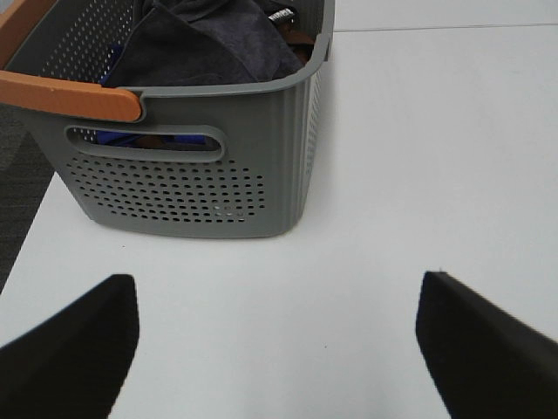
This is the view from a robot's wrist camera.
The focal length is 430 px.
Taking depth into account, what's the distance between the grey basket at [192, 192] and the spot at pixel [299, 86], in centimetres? 13.9 cm.
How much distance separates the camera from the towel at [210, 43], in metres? 0.462 m.
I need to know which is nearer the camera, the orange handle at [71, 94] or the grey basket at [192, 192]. The orange handle.
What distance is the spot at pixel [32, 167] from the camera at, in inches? 57.7 in.
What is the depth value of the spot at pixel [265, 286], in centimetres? 40.3 cm.
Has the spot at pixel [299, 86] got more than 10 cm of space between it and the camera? Yes.
